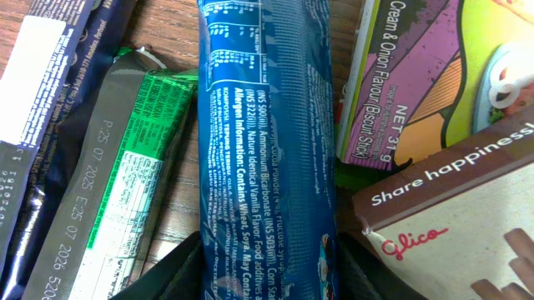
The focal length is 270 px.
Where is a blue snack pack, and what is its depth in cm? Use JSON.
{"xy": [265, 123], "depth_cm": 7.0}
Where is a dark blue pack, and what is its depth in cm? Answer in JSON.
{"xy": [56, 158], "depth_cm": 8.5}
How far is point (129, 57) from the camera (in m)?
0.096
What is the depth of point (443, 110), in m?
0.080
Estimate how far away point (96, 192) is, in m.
0.084
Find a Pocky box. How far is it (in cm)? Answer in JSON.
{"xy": [442, 79], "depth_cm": 7.9}
